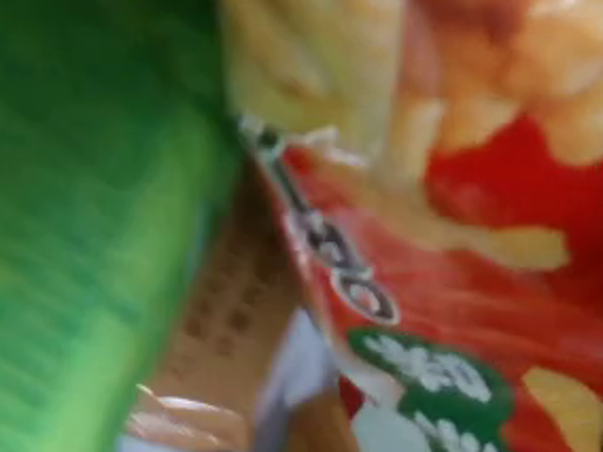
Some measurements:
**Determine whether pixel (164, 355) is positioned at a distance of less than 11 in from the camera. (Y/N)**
Y

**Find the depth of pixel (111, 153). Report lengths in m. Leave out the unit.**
0.139

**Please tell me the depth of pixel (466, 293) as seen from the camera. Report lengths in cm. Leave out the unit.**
12.5

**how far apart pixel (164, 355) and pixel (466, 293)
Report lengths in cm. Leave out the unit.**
9.2

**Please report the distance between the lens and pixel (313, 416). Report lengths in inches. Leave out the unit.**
9.4

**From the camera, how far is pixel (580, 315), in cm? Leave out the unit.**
12.1

